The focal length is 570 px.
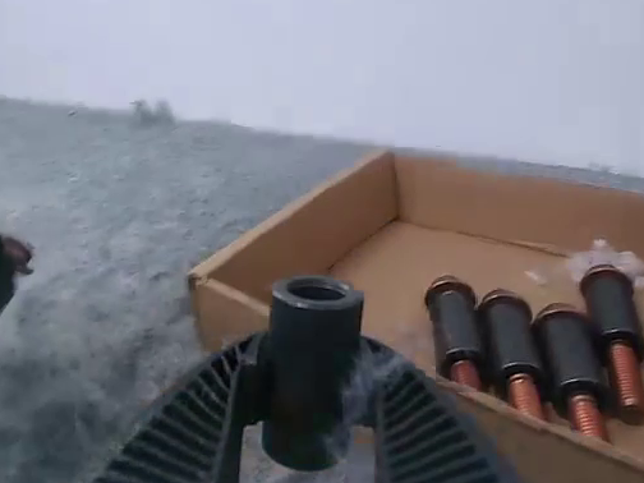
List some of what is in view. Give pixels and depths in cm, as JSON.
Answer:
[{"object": "black sleeve", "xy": [314, 312], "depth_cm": 10.5}]

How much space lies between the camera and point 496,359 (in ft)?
0.656

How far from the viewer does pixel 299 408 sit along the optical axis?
0.369 feet

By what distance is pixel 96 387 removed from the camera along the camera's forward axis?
0.207m

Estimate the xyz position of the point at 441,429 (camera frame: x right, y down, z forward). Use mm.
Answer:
(20, 31, 94)

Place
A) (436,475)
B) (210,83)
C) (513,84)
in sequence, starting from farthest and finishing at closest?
(210,83)
(513,84)
(436,475)

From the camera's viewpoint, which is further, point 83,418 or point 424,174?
point 424,174

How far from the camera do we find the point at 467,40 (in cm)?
35.8

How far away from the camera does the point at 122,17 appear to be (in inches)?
18.03

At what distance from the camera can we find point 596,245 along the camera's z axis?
10.65 inches

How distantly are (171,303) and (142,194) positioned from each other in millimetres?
123

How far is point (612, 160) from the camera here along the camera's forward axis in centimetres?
35.6

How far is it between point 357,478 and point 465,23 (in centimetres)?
28.6

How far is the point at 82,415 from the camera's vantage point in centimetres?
19.6

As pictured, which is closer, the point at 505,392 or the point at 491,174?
the point at 505,392

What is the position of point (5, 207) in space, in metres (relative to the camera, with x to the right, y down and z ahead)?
(-0.182, -0.020, 0.341)

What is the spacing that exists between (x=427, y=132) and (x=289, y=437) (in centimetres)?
31.4

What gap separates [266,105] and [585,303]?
0.286m
